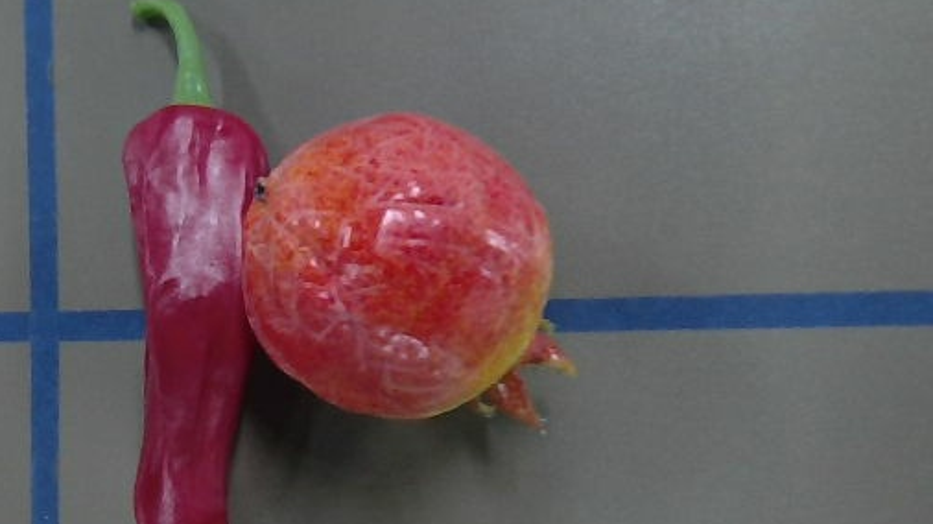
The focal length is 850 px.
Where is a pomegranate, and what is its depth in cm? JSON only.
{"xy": [399, 240], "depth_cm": 16.7}
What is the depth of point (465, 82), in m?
0.241
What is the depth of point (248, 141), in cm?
22.2
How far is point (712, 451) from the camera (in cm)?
23.2
